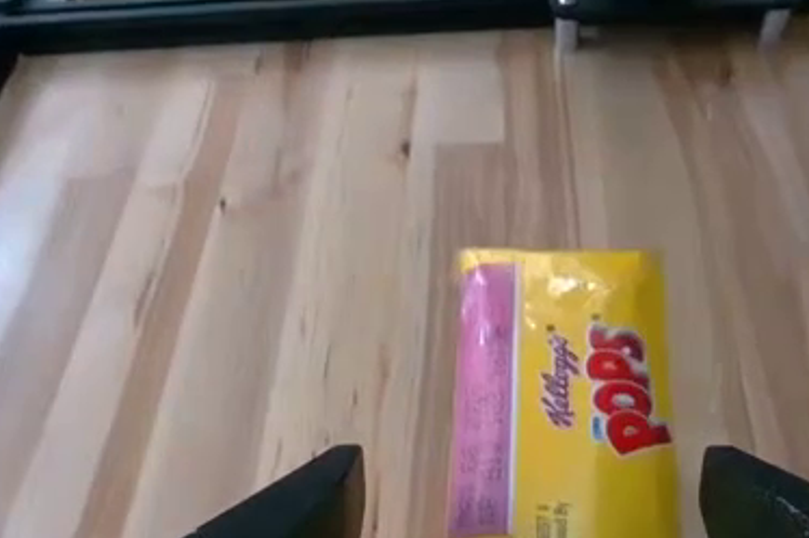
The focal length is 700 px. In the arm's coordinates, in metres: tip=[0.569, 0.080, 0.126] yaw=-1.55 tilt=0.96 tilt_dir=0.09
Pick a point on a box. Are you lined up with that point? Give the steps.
Box: pixel (565, 450)
Where the gripper would land, going straight down: (543, 484)
Gap right in the picture ≈ 0.004 m
Gap up in the picture ≈ 0.006 m
Picture right, in the arm's axes = (cos(yaw), sin(yaw)) = (cos(-1.55), sin(-1.55)) = (0.021, -1.000)
Picture up, in the arm's axes = (-sin(yaw), cos(yaw)) = (1.000, 0.021)
Move = gap right * picture right + gap up * picture up = 0.004 * (0.021, -1.000) + 0.006 * (1.000, 0.021) = (0.006, -0.004) m
Goal = tip + move = (0.569, 0.080) + (0.006, -0.004) = (0.575, 0.076) m
Distance to move = sqrt(0.006^2 + (-0.004)^2) = 0.007 m
Lined up (within 0.02 m)? 0.007 < 0.02, so yes
